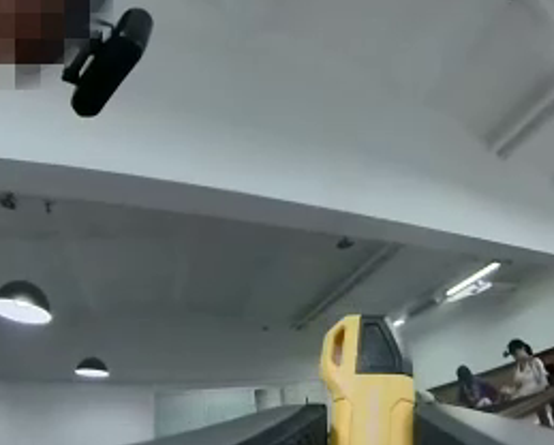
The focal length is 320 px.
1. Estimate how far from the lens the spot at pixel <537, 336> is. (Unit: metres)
4.621
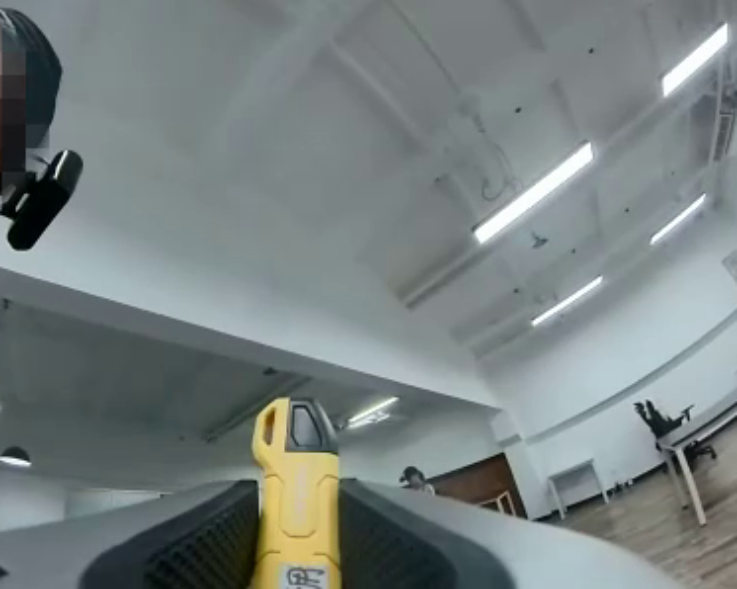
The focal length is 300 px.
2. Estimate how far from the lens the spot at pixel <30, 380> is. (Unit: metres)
2.788
